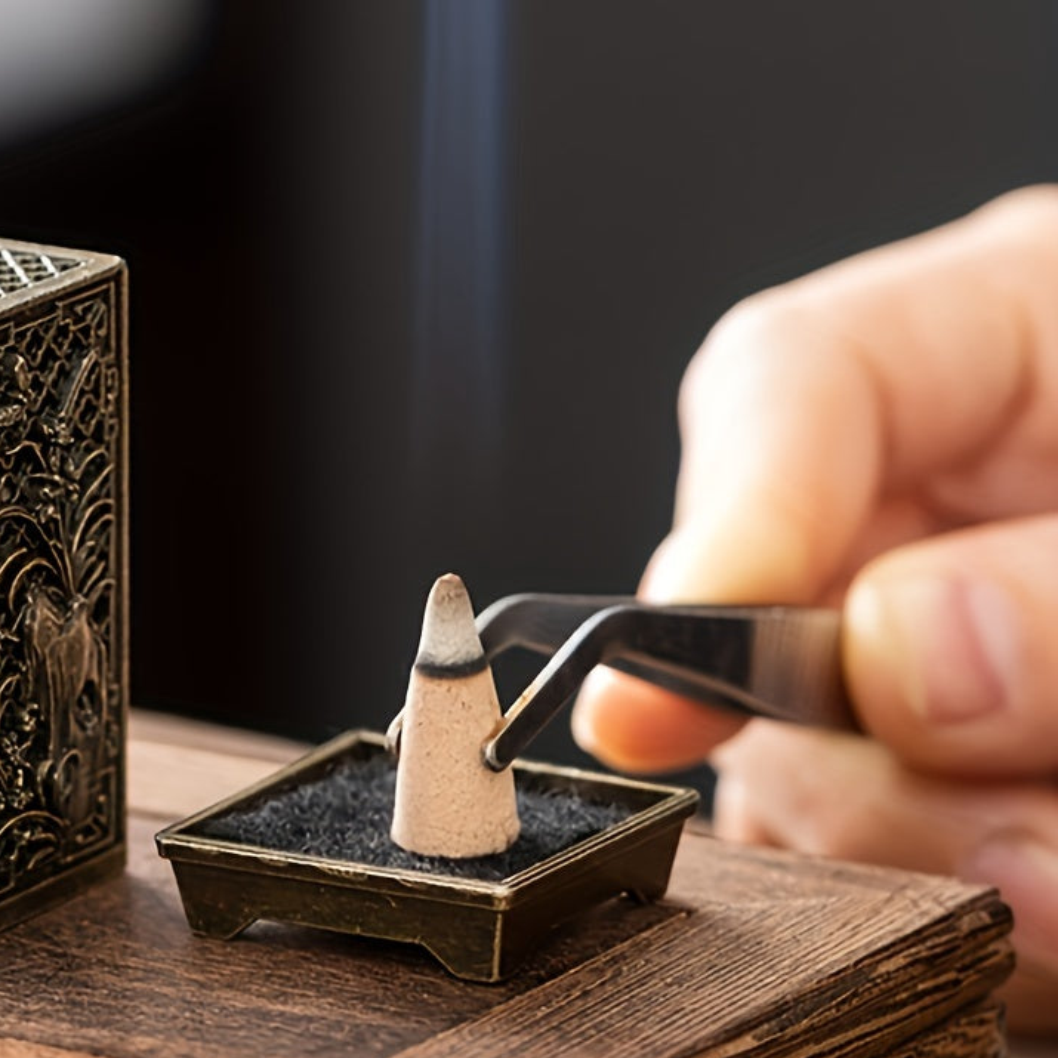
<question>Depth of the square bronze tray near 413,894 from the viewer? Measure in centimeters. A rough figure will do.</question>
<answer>43 cm.</answer>
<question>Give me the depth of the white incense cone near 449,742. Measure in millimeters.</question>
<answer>Roughly 431 mm from the viewpoint.</answer>
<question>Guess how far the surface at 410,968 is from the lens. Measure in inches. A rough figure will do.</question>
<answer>Estimated at 17 in.</answer>
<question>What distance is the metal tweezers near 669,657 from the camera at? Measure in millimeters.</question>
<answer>Maybe 476 mm.</answer>
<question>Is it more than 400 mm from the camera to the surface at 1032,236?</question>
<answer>Yes</answer>
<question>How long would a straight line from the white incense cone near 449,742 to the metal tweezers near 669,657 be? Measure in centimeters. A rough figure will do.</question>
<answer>It comes to 5 cm.</answer>
